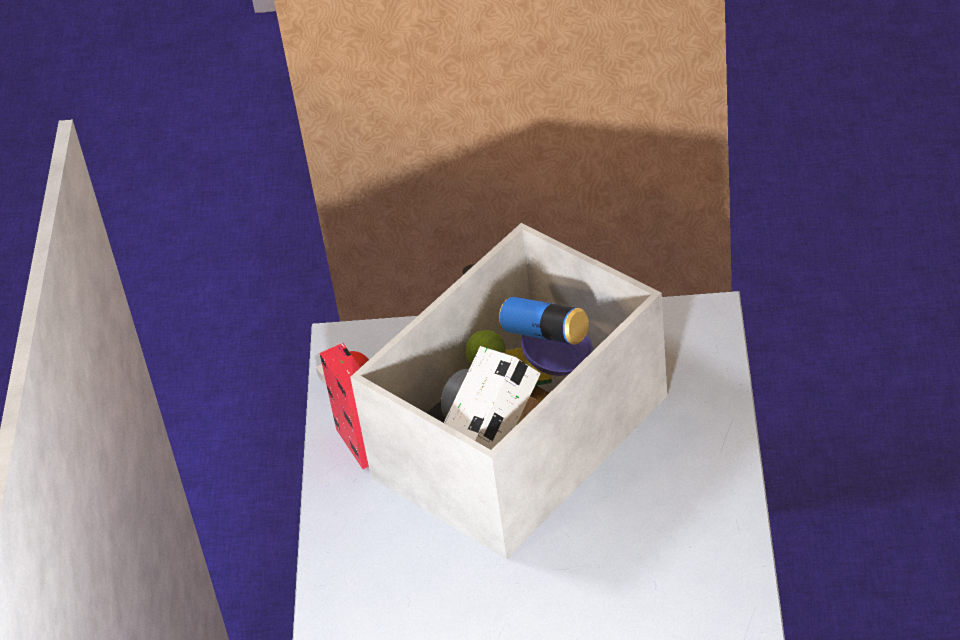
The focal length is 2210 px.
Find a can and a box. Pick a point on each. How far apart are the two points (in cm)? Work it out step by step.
Can: pixel (544, 320), depth ≈ 319.2 cm
Box: pixel (491, 397), depth ≈ 304.4 cm
Difference in the image plane ≈ 13.1 cm
Depth difference = 319.2 - 304.4 = 14.8 cm
Total distance = √(difference in the image plane² + depth difference²) = √(13.1² + 14.8²) = 19.8 cm
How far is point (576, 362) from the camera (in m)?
3.274
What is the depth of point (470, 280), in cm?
322.7
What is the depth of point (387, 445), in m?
3.159
